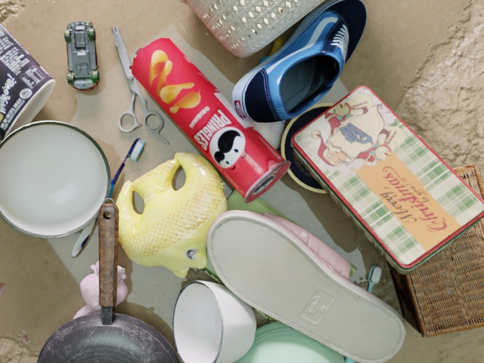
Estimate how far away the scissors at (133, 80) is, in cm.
80.4
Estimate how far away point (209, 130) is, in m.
0.71
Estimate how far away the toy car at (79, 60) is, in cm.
79.6
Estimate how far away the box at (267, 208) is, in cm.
78.3
